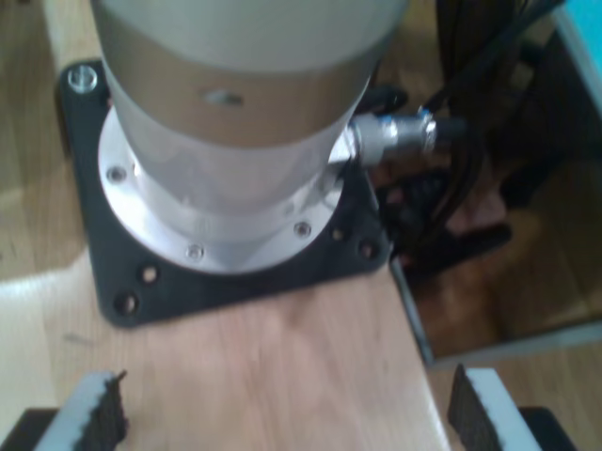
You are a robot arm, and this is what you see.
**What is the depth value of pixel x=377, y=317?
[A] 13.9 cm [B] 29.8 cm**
[B]

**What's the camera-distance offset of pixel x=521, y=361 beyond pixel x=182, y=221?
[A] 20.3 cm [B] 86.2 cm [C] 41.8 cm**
[B]

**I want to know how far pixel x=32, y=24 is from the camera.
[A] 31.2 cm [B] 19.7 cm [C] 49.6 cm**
[A]

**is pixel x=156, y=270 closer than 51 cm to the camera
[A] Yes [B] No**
[A]

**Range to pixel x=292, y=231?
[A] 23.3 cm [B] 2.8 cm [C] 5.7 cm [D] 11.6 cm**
[A]

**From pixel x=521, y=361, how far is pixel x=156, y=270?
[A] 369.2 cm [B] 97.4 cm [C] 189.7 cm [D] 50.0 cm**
[B]

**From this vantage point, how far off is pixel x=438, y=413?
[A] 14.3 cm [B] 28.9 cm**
[B]

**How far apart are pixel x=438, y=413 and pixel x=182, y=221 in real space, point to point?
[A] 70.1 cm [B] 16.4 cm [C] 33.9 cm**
[B]

